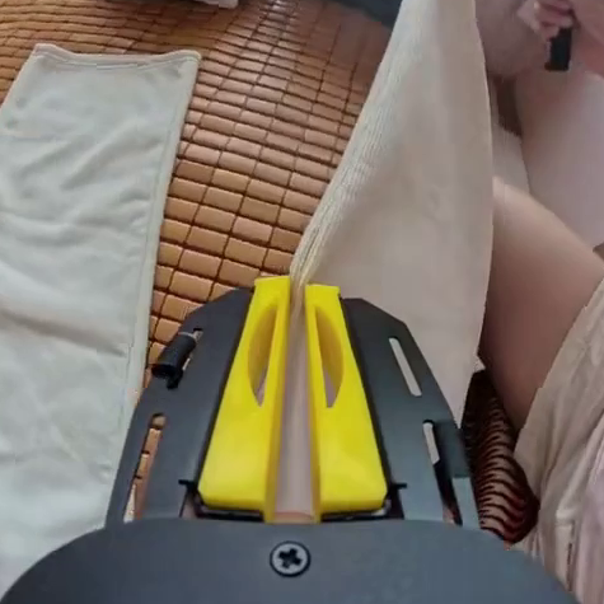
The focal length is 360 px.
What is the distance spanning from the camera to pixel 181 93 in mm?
385

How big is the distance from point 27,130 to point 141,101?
0.154 metres

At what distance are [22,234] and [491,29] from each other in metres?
1.933

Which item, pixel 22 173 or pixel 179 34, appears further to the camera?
pixel 179 34

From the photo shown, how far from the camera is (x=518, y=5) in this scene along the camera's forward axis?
1.033m

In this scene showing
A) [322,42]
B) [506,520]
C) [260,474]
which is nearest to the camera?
[260,474]

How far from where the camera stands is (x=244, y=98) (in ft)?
1.348

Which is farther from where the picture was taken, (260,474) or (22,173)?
(22,173)

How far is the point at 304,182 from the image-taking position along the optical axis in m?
0.392

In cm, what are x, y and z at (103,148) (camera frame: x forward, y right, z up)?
(34.7, -22.9, 17.3)

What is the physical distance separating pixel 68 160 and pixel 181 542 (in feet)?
1.404

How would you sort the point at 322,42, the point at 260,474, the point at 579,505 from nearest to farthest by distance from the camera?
1. the point at 260,474
2. the point at 579,505
3. the point at 322,42

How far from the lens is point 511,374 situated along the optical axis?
0.361 meters

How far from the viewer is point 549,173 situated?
3.875 ft

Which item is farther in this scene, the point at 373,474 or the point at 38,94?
the point at 38,94

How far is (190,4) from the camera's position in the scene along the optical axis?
0.448 metres

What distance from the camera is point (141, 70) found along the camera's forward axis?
387mm

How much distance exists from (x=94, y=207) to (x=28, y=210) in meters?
0.083

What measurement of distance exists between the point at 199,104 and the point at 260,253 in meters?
0.218

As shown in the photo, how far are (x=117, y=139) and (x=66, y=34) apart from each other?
0.287 metres

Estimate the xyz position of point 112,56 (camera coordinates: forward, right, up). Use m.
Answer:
(0.382, -0.268, 0.339)

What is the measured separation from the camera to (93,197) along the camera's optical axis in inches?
13.10

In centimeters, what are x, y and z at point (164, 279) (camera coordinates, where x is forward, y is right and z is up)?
(33.7, -13.6, 2.1)
